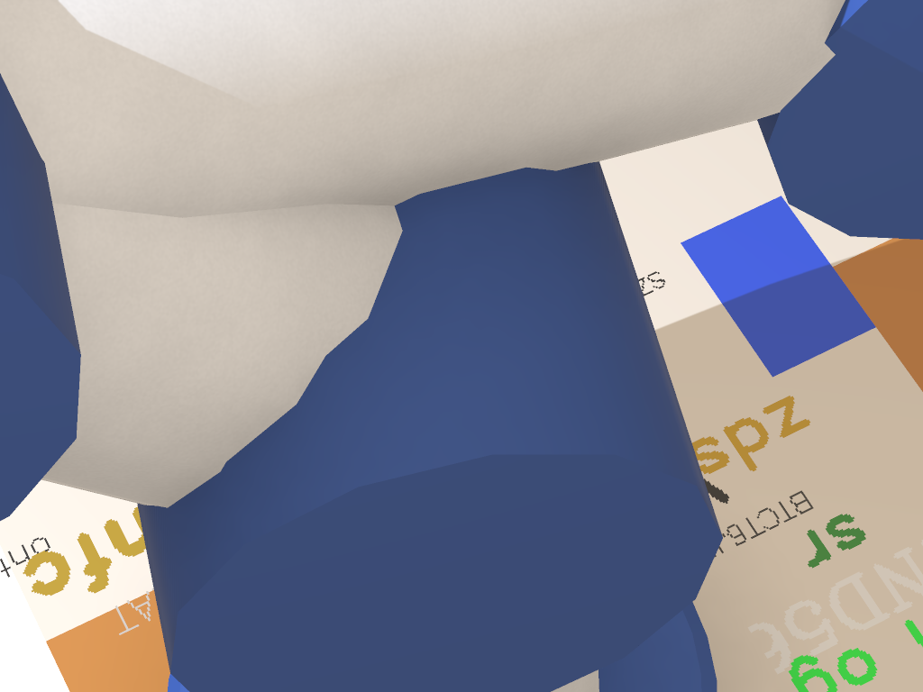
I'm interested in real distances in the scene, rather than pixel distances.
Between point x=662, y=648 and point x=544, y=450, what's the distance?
8.7 inches
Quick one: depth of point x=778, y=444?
29.4 inches
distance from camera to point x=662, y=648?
26.7 inches
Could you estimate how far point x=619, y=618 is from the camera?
20.7 inches
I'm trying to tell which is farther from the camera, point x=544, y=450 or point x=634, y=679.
point x=634, y=679
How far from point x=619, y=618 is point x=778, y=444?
9.0 inches
